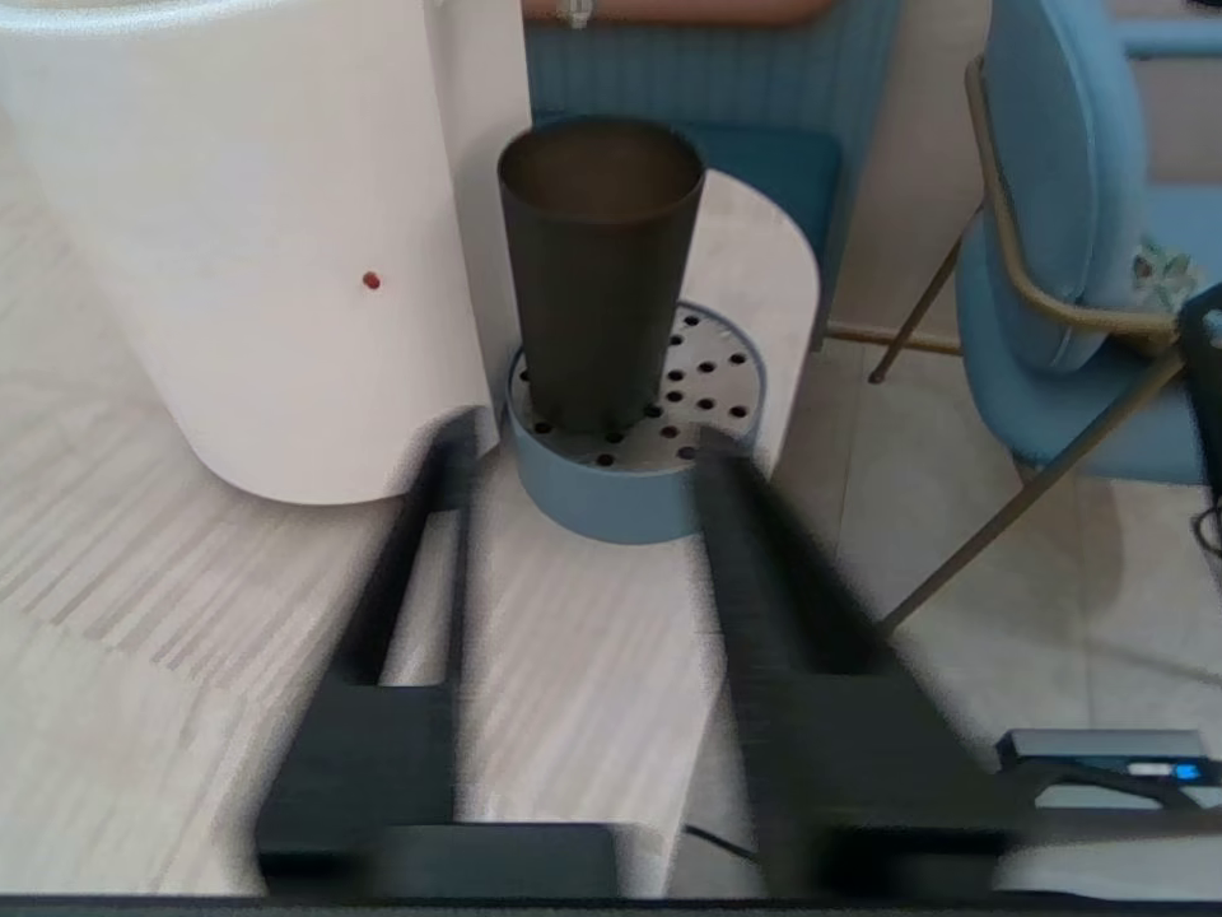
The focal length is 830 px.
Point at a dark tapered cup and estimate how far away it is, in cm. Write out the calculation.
Location: (598, 173)
Opposite edges: (602, 119), (602, 432)
Apparent size = 432 - 119 = 313 px
Actual size ≈ 12.9 cm
Depth = focal length * actual size / apparent size = 830 * 12.9 / 313 = 34.2 cm
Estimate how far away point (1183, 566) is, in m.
1.171
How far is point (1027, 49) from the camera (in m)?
0.734
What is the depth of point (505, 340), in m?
0.395
